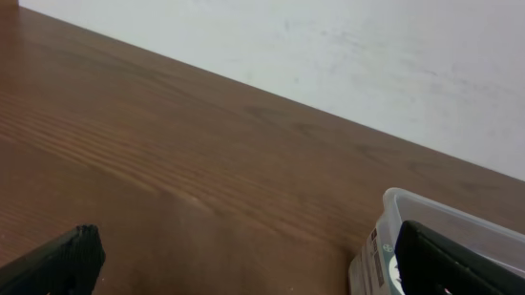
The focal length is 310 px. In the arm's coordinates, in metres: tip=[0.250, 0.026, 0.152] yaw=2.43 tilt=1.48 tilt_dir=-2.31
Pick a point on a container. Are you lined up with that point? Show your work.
Container: pixel (508, 247)
Spot straight below the gripper: below the picture
Error right in the picture ≈ 0.281 m
Error up in the picture ≈ 0.121 m
Picture right, in the arm's axes = (cos(yaw), sin(yaw)) = (cos(2.43), sin(2.43)) = (-0.757, 0.653)
Picture up, in the arm's axes = (-sin(yaw), cos(yaw)) = (-0.653, -0.757)
Move = error right * picture right + error up * picture up = 0.281 * (-0.757, 0.653) + 0.121 * (-0.653, -0.757) = (-0.292, 0.092) m
Target = tip + move = (0.250, 0.026) + (-0.292, 0.092) = (-0.042, 0.118) m
Distance to move = sqrt((-0.292)^2 + 0.092^2) = 0.306 m
Lined up (within 0.02 m)? 0.306 >= 0.02, so no
